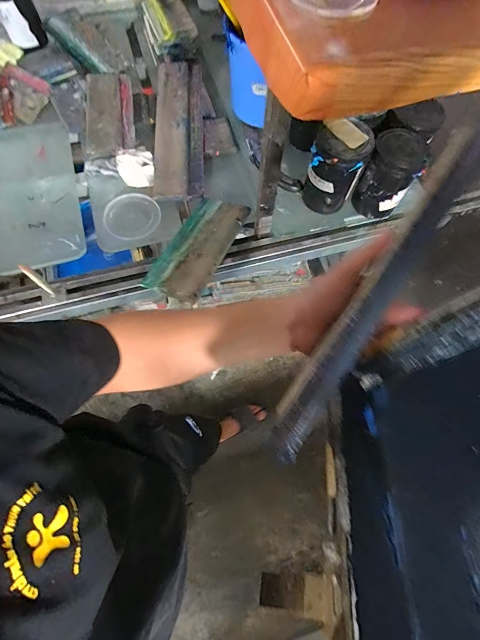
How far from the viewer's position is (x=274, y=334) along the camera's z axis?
340 mm

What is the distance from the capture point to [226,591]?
120.4 cm

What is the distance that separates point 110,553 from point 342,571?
18.4 centimetres

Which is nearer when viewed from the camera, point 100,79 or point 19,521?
point 19,521

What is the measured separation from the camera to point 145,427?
0.623 meters

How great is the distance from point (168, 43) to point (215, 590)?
187.0 cm

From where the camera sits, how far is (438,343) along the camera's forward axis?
12.31 inches

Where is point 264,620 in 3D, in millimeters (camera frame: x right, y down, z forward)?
(84, 1045, 1128)

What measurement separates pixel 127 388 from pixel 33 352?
128 millimetres

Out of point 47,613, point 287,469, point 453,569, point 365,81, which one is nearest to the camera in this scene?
point 47,613

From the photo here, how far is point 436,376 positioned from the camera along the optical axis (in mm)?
316

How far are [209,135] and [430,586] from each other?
956 mm

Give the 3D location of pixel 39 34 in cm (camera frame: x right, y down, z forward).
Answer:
(-65.2, -92.7, 105.6)

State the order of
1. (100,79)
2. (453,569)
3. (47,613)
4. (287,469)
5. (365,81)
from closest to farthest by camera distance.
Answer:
(47,613) < (453,569) < (365,81) < (100,79) < (287,469)

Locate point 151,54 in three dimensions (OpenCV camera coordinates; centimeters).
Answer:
(-27.2, -81.3, 99.6)

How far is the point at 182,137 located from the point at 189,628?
1.612 metres

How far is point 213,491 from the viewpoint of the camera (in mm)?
1376

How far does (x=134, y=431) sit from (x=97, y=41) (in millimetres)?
1199

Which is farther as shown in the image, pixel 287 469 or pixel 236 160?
pixel 287 469

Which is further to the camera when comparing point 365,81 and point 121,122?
point 121,122

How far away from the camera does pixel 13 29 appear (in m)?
1.014

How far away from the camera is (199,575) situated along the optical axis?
1.242m

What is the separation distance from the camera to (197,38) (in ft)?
3.321
